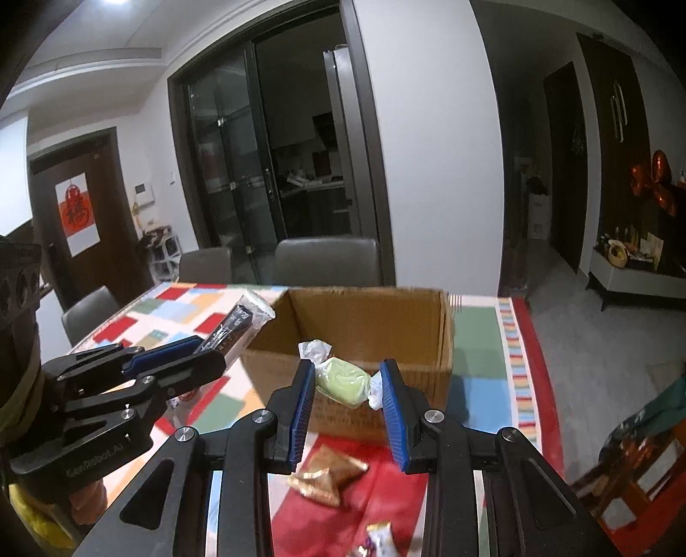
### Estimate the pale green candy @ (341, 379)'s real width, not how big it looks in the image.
Close to 2.6 cm.

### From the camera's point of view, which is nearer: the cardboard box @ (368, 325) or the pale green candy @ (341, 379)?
Going with the pale green candy.

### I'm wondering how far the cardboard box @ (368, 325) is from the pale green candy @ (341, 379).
Looks like 27.3 cm.

